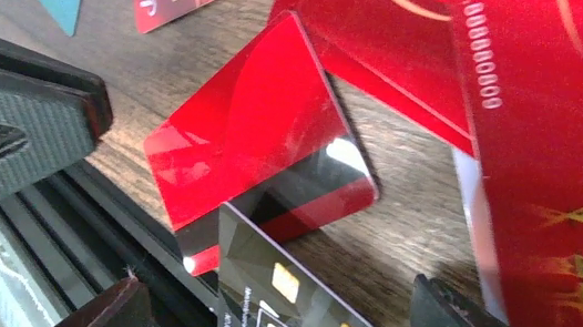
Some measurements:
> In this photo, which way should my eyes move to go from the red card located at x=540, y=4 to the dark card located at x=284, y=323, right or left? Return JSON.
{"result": "left"}
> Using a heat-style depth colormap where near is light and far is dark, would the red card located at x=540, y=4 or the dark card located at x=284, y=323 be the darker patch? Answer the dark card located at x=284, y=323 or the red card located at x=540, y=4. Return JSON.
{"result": "the dark card"}
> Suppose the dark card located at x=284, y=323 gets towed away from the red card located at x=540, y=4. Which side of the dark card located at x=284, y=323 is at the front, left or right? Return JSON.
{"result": "left"}
